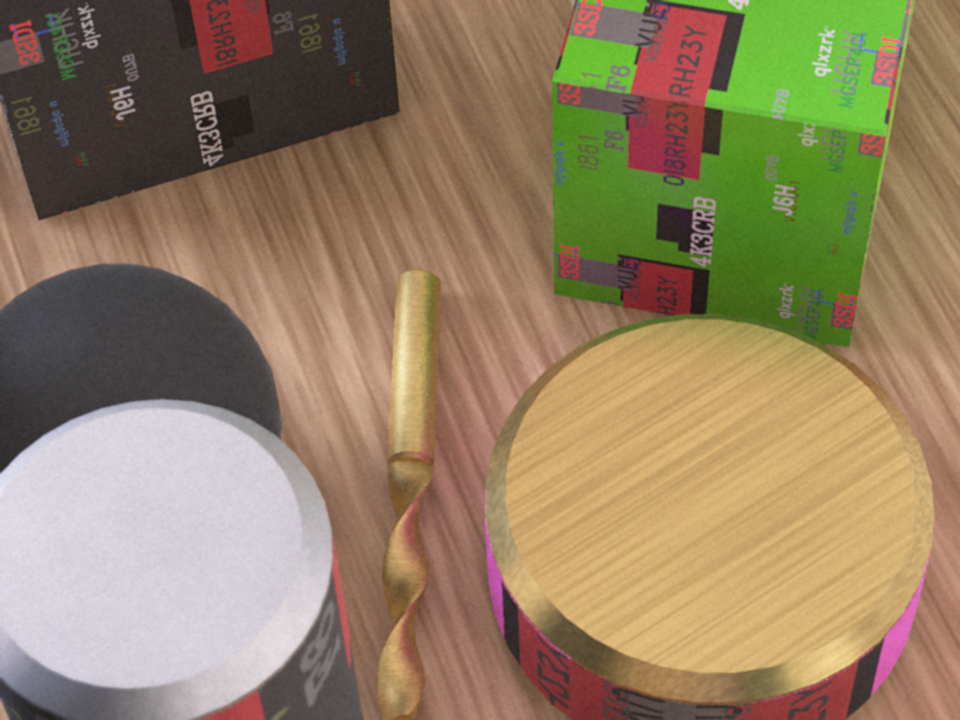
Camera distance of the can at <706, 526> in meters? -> 0.458 meters.
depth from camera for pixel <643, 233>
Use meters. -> 0.503 meters.
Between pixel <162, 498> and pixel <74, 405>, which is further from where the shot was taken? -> Pixel <74, 405>.
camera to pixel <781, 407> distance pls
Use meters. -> 0.472 meters.
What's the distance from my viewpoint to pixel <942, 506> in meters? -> 0.499 meters.
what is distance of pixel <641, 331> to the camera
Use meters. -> 0.482 meters.
